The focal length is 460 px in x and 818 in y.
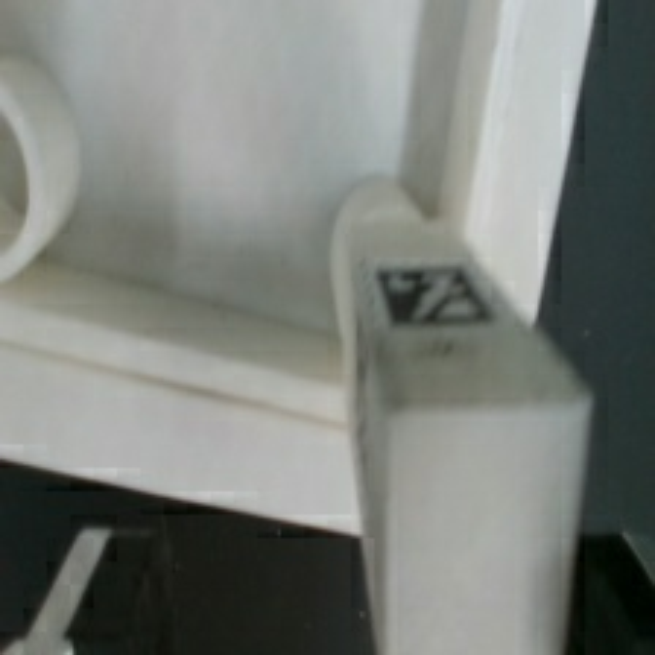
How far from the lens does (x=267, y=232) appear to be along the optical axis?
0.156 metres

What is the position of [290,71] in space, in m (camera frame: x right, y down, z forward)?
(-0.013, -0.045, 0.148)

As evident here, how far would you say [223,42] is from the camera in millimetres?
144

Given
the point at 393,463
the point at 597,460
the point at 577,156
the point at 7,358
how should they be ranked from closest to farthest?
the point at 393,463 < the point at 7,358 < the point at 577,156 < the point at 597,460

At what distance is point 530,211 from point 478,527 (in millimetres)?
83

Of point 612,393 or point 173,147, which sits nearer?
point 173,147

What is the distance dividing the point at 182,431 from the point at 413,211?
8.1 cm

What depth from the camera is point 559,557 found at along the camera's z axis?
7.4cm

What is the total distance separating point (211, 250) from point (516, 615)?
0.374ft

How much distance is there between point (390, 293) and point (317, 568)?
111mm

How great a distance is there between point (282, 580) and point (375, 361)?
0.124 m

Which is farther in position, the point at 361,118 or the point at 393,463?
the point at 361,118

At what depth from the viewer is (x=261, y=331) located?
156mm

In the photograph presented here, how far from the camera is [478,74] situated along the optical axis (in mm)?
133

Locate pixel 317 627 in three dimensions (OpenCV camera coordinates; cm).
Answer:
(-0.6, 7.1, 19.2)

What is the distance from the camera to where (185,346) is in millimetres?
138

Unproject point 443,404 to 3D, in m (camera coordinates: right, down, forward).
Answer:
(0.016, 0.007, 0.067)

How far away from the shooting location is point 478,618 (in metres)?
0.074

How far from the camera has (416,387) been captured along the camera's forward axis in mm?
70

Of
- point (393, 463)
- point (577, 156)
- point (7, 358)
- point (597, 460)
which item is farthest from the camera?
point (597, 460)

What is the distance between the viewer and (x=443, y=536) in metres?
0.071

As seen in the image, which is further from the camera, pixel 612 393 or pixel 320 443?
pixel 612 393

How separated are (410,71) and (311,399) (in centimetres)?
6.8
